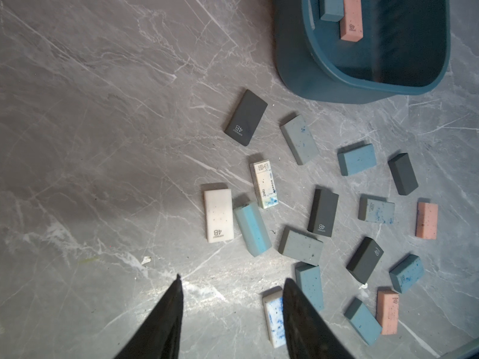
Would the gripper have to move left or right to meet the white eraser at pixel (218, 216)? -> left
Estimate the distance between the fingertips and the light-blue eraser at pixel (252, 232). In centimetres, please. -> 9.2 cm
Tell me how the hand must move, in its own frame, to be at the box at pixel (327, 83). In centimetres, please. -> right by 7.7 cm; up by 7.7 cm; forward by 12.0 cm
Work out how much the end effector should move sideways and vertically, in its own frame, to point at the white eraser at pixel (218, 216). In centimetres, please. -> left by 1.5 cm; down by 2.4 cm
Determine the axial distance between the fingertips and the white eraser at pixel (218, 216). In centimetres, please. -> 8.4 cm
